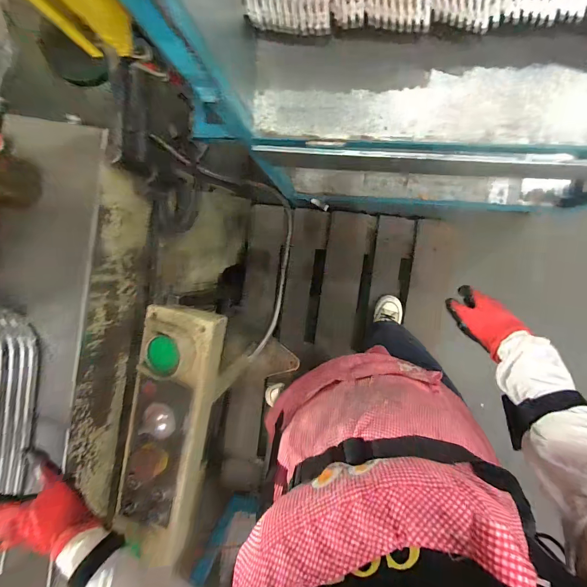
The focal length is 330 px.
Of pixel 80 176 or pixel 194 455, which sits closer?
pixel 80 176

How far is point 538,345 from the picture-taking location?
0.409 m

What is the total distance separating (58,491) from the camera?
1.347ft

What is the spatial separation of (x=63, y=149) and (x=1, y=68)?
5.790ft

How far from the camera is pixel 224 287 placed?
1.377 meters

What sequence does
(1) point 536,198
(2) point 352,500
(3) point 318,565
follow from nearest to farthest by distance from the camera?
(3) point 318,565 → (2) point 352,500 → (1) point 536,198

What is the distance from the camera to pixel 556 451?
1.136ft

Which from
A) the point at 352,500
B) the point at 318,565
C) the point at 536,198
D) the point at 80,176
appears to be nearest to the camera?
the point at 318,565

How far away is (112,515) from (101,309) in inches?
17.94

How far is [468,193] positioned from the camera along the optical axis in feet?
3.981

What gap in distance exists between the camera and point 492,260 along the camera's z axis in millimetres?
1321

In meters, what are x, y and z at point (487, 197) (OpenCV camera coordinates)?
(0.707, -0.349, 1.209)

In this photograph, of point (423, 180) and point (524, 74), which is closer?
point (524, 74)

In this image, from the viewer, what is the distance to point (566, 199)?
1.150 m

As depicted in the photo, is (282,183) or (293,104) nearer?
(293,104)

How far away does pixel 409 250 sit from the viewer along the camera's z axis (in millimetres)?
1296

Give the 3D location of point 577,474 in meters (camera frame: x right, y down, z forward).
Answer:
(0.272, 0.173, 0.318)

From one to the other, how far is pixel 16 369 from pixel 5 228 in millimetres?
233

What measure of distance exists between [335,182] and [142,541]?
46.91 inches

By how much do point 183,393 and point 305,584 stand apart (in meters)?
0.464

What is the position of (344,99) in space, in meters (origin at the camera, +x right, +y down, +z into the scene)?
(0.104, -0.394, 0.673)

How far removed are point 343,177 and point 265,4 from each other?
27.53 inches

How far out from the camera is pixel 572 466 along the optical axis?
332mm
